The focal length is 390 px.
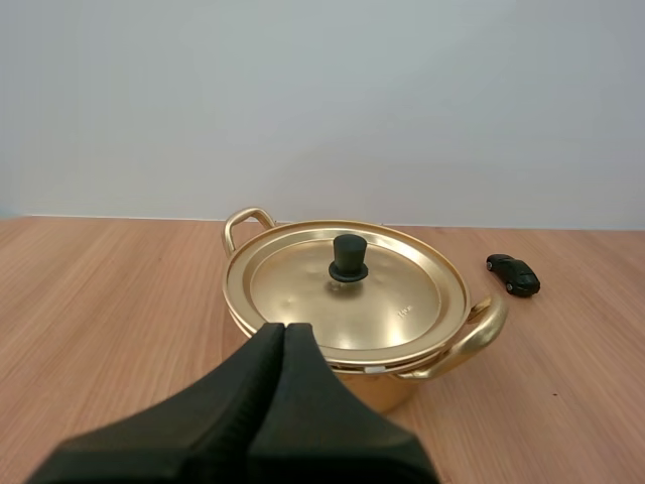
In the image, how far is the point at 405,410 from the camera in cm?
27.0

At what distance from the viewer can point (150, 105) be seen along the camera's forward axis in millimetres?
418

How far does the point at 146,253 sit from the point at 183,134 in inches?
5.43

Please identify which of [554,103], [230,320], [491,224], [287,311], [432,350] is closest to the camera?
[432,350]

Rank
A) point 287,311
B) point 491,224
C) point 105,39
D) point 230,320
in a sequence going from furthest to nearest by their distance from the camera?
point 491,224 > point 105,39 > point 230,320 > point 287,311

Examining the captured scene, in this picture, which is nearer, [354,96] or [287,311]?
[287,311]

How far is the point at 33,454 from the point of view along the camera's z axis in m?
0.228

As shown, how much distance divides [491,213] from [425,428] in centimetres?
33.7

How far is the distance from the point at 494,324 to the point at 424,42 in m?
0.316

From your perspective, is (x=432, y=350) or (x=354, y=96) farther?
(x=354, y=96)

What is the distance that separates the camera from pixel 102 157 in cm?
44.3

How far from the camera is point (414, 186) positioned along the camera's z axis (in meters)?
0.488

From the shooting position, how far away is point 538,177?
19.45 inches

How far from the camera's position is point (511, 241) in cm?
49.6

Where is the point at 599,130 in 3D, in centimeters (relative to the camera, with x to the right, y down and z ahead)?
(32.4, -13.3, 46.7)

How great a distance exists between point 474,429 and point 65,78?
49.1cm

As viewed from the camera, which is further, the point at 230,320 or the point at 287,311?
the point at 230,320

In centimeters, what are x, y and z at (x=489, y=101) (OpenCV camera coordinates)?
(18.1, -15.8, 44.1)

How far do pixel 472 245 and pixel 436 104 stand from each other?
17.4cm

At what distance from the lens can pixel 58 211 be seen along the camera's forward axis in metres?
0.473

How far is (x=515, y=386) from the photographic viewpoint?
11.58 inches

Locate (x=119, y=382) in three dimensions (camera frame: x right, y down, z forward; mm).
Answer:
(-149, 100, 275)

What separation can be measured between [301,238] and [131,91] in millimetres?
256
